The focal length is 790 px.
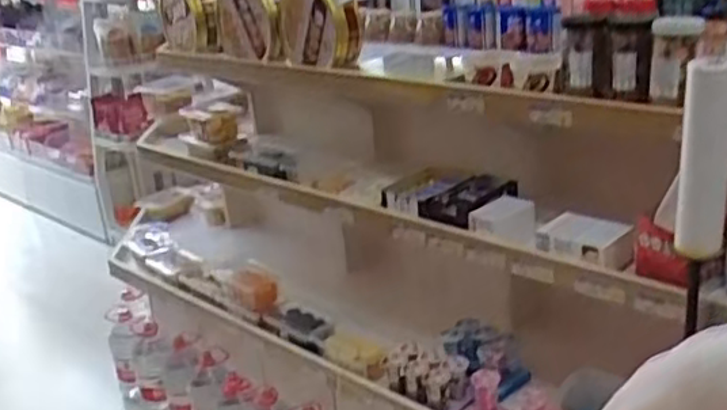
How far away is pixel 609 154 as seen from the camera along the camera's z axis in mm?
1534

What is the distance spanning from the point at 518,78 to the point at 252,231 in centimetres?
137.8

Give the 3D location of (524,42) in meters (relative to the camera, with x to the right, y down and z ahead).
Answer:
(0.429, -0.432, 2.108)

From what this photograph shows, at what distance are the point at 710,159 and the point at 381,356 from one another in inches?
37.56

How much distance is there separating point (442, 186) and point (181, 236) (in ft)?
4.154

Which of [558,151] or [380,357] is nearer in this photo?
[558,151]

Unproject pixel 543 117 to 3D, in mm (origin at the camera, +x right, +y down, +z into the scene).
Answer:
(367, -179, 1610)

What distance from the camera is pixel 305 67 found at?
2113 mm

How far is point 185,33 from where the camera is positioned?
2.550 meters

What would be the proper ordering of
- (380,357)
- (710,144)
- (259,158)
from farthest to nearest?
(259,158) > (380,357) > (710,144)

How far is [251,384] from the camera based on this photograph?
233.0 centimetres

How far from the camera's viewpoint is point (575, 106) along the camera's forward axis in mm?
1520

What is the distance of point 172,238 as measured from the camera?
110.85 inches

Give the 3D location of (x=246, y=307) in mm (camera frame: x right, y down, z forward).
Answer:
(-335, 293, 2262)

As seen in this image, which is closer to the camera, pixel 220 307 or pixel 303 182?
pixel 303 182

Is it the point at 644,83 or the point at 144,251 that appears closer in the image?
the point at 644,83

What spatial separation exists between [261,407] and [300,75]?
0.967 metres

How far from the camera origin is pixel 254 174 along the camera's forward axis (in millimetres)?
2272

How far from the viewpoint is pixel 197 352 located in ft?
8.451

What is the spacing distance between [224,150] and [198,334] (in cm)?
62.7

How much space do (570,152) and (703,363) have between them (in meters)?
1.330

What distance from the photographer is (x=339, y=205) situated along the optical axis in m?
1.990

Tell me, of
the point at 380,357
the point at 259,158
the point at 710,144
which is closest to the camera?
the point at 710,144
